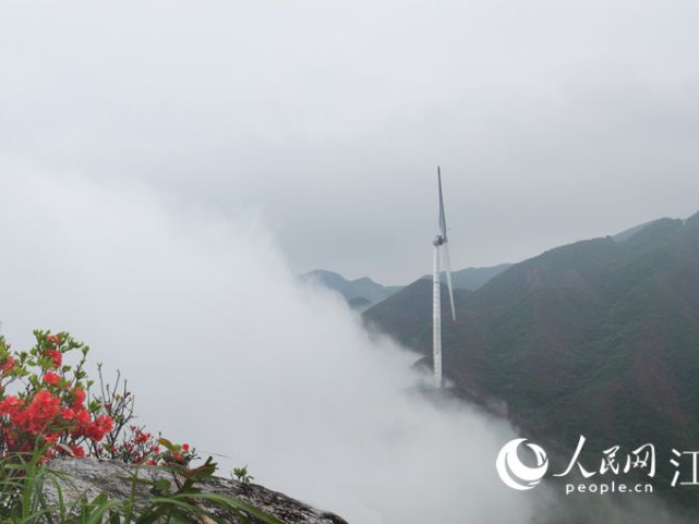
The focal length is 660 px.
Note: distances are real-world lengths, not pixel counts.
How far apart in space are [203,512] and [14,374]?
532cm

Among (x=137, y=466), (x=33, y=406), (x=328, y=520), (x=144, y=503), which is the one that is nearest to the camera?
(x=137, y=466)

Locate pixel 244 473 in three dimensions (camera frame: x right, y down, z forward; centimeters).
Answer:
(-133, 267, 839)

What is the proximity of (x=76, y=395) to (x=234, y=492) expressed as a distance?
3165mm

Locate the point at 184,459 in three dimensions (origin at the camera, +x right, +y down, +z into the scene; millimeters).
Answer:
(-812, 967, 3254)

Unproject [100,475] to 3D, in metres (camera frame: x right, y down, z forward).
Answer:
(-1.67, 1.43, 4.45)

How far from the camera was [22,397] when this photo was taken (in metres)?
6.79

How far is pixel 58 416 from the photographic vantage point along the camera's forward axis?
6.48 metres

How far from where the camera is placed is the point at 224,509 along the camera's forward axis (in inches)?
152

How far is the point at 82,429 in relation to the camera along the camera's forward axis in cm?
735

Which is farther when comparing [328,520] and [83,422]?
[83,422]

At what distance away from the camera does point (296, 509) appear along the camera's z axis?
189 inches

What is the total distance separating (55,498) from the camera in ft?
12.8

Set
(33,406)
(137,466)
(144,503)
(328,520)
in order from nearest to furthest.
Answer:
(137,466), (144,503), (328,520), (33,406)

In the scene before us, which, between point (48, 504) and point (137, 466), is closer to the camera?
point (137, 466)

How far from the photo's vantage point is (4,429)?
653cm

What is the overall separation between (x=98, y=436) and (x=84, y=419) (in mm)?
617

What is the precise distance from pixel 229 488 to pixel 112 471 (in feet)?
2.67

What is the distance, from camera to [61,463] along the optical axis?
4447 mm

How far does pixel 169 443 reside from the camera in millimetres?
3125

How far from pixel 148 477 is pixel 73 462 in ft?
1.76

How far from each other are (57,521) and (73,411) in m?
3.60

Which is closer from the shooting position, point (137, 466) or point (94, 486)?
point (137, 466)
